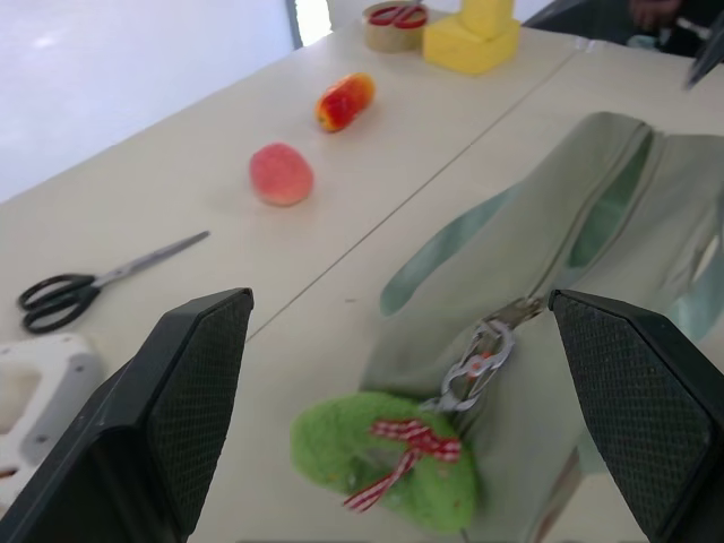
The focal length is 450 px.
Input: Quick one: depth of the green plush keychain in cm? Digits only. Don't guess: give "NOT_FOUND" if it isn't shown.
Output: 15.7
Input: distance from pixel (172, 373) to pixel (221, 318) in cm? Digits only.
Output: 1.9
